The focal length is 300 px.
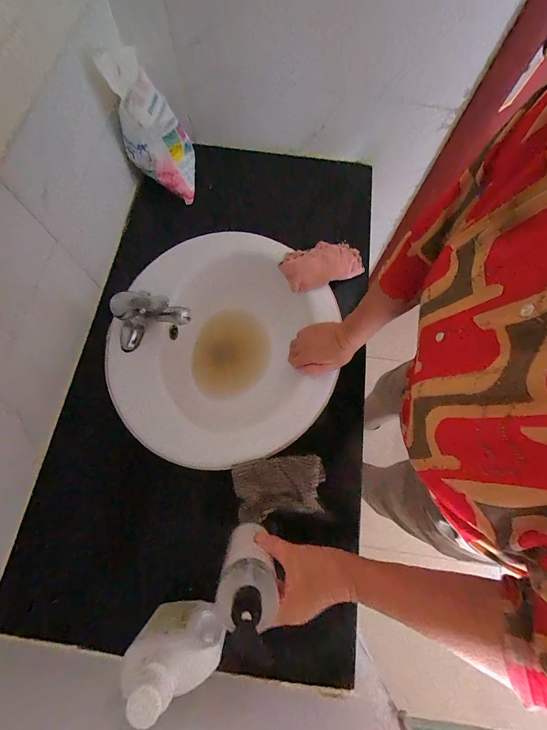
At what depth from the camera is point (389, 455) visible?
1.196 m

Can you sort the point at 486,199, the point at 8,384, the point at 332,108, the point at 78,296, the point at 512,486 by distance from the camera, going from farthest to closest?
the point at 332,108 → the point at 78,296 → the point at 8,384 → the point at 486,199 → the point at 512,486

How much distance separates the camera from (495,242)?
0.241 meters

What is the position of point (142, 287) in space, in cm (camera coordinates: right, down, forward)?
(-27.0, -16.1, 61.1)

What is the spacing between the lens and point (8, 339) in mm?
500

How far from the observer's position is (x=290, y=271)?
61.3 cm

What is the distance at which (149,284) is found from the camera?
614 millimetres

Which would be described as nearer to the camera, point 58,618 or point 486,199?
point 486,199

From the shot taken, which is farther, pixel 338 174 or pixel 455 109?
pixel 338 174

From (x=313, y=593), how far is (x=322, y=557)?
0.129ft

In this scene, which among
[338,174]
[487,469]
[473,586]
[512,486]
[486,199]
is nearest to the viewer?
[512,486]

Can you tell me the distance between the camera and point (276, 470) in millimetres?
514

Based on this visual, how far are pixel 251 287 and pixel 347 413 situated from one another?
1.155ft

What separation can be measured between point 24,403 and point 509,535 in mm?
681

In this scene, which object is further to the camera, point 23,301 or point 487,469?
point 23,301

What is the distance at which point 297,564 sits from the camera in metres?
0.367

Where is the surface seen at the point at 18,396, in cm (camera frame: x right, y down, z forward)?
(-44.2, 5.5, 51.3)

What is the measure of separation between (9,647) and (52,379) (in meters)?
0.397

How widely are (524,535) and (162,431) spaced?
0.515m

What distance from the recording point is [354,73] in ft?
1.787

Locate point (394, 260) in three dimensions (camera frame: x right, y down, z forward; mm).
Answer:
(169, -145, 412)

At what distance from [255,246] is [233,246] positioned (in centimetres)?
4.9

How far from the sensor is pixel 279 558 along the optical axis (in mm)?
370
